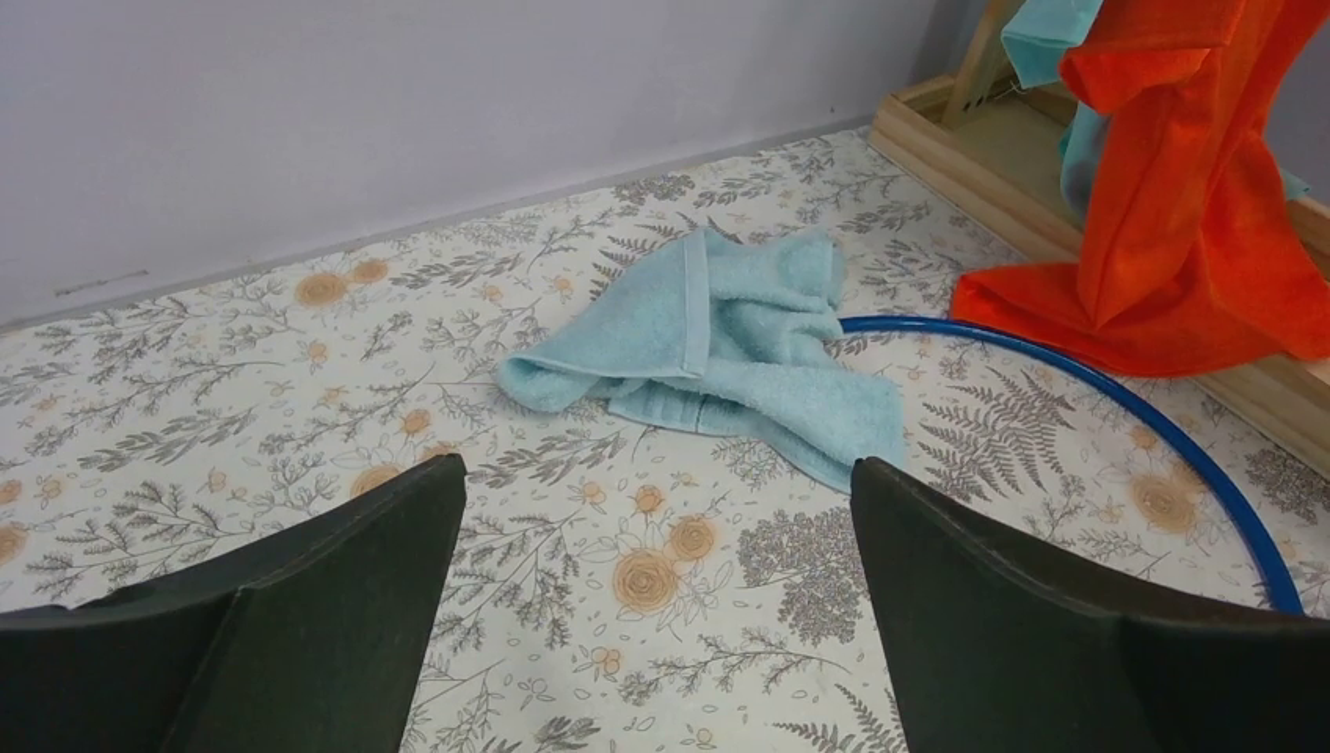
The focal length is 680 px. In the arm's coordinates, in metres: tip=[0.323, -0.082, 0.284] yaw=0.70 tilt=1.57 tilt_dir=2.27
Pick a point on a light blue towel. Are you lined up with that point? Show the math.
Light blue towel: pixel (695, 344)
Where the gripper would land if lowered straight down: (643, 744)
Error right in the picture ≈ 0.031 m
Error up in the picture ≈ 0.238 m
Picture right, in the arm's axes = (cos(yaw), sin(yaw)) = (cos(0.70), sin(0.70)) = (0.765, 0.644)
Picture up, in the arm's axes = (-sin(yaw), cos(yaw)) = (-0.644, 0.765)
Move = error right × picture right + error up × picture up = 0.031 × (0.765, 0.644) + 0.238 × (-0.644, 0.765) = (-0.130, 0.202) m
New position = tip + move = (0.323, -0.082) + (-0.130, 0.202) = (0.193, 0.120) m
Length of the move = √((-0.130)² + 0.202²) = 0.240 m
Lined up (within 0.02 m)? 0.240 ≥ 0.02, so no
